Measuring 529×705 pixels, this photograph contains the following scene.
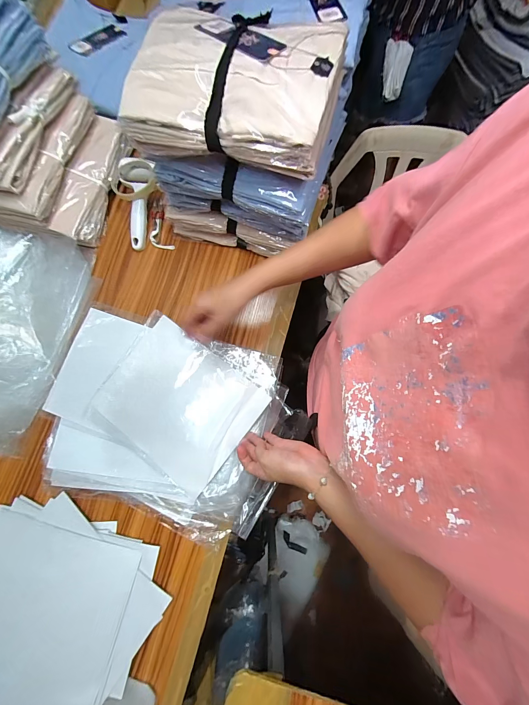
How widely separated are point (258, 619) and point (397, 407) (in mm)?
703

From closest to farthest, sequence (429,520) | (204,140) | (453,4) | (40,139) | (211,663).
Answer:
(429,520), (204,140), (40,139), (211,663), (453,4)

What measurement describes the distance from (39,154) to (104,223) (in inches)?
5.36

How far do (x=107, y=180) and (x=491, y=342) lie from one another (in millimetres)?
686

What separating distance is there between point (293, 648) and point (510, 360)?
1489 millimetres

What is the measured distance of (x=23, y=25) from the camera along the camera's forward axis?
421 millimetres

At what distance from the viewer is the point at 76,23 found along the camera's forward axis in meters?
0.60

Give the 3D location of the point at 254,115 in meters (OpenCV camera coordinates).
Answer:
(-0.011, -0.278, 0.330)

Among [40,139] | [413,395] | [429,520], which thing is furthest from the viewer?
[40,139]

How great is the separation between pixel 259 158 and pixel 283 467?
15.49 inches

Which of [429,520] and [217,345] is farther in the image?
[217,345]

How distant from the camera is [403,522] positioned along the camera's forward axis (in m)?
0.20

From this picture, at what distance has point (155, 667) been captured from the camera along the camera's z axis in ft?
1.40

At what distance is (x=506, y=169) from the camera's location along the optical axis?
0.576 feet

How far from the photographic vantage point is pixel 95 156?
0.57 meters

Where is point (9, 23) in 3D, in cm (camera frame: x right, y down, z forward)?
(-36.8, -47.5, 40.7)

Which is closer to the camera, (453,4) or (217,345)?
(217,345)

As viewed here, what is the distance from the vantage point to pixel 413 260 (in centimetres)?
22.6

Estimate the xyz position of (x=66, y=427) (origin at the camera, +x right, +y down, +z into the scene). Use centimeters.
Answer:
(-34.7, 13.1, 49.5)

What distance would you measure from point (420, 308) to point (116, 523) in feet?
1.81

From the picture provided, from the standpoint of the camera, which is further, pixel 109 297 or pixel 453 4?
pixel 453 4

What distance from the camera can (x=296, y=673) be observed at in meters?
1.04

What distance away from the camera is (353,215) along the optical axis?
1.241 feet
